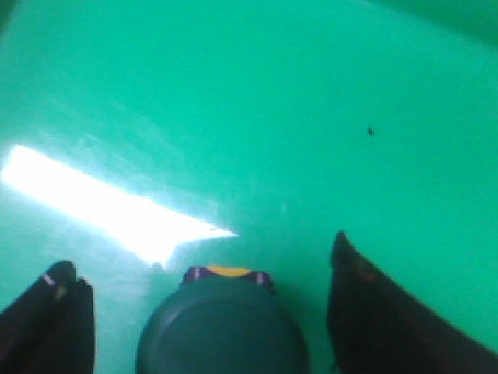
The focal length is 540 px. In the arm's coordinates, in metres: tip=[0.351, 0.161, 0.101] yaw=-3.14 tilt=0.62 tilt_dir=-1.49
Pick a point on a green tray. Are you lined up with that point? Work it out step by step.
Green tray: at (180, 75)
Going straight down, the gripper lands at: (211, 297)
Error right in the image ≈ -0.015 m
Error up in the image ≈ 0.083 m
Image right, in the arm's axes = (cos(yaw), sin(yaw)) = (cos(-3.14), sin(-3.14)) = (-1.000, -0.002)
Image up, in the arm's axes = (-sin(yaw), cos(yaw)) = (0.002, -1.000)
Move = error right × image right + error up × image up = -0.015 × (-1.000, -0.002) + 0.083 × (0.002, -1.000) = (0.015, -0.083) m
Goal = tip + move = (0.351, 0.161) + (0.015, -0.083) = (0.366, 0.078) m
Distance to move = √(0.015² + (-0.083)²) = 0.084 m
Lined up (within 0.02 m)? 0.084 ≥ 0.02, so no
